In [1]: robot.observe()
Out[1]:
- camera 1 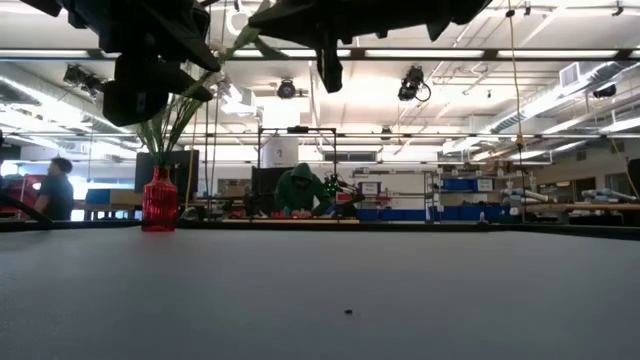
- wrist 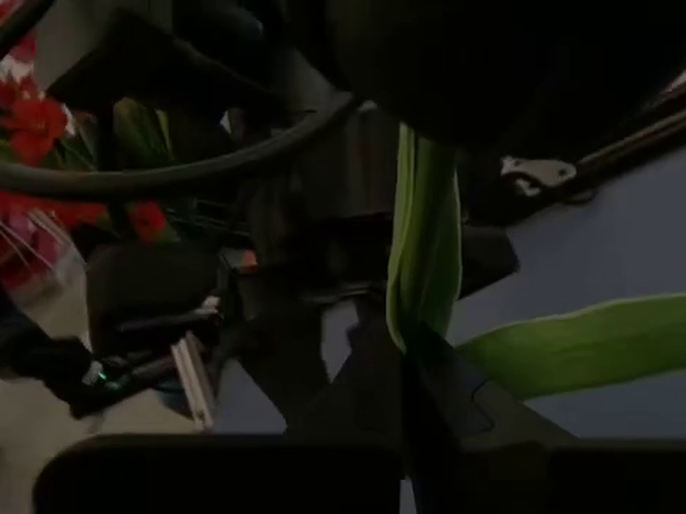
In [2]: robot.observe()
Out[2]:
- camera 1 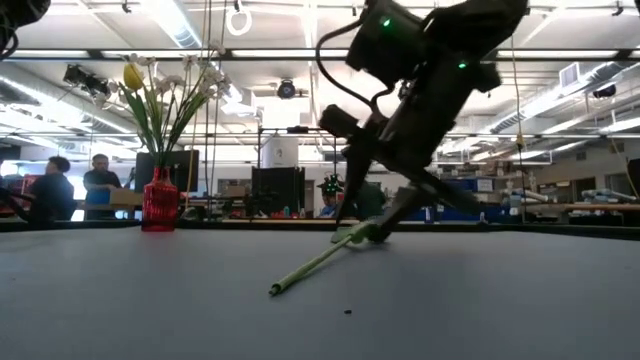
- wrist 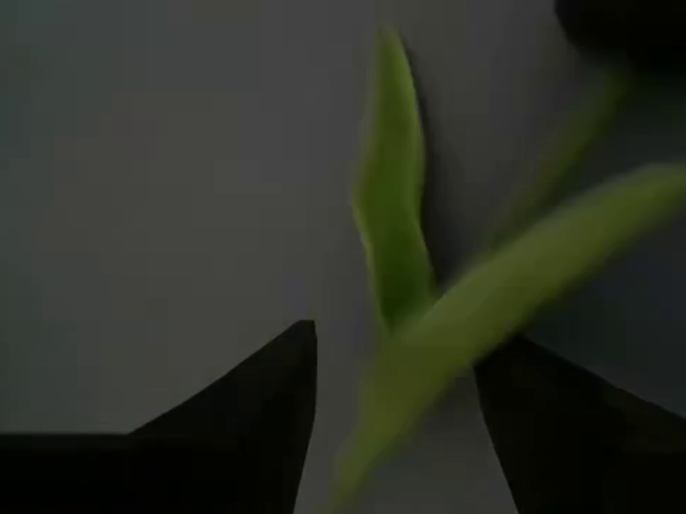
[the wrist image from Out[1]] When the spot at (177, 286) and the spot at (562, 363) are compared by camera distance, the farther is the spot at (177, 286).
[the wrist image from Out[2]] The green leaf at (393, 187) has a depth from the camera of 11.9 cm.
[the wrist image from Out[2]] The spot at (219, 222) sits 16.1 cm from the camera.
